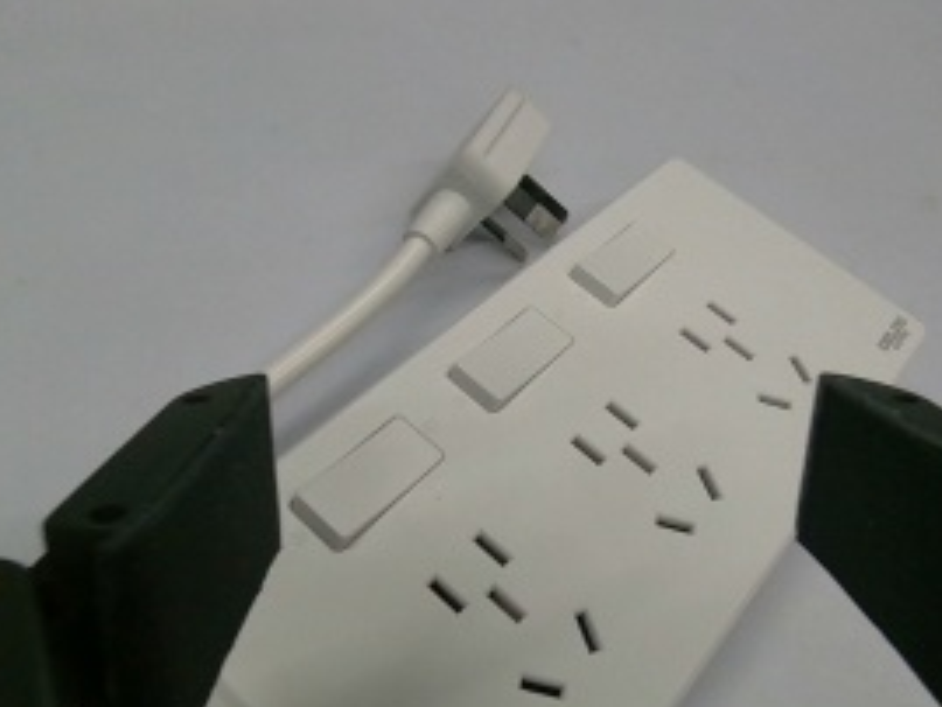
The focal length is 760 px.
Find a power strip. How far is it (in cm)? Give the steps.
Position in the image: (537, 498)
Edge pixels: (308, 440), (682, 694)
Apparent span = sqrt((682 - 308)^2 + (694 - 440)^2) = 452 px
Actual span ≈ 8.6 cm
Distance = focal length * actual span / apparent span = 760 * 8.6 / 452 = 14.5 cm
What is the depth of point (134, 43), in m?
0.243
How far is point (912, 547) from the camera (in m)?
0.083
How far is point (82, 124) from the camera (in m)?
0.220
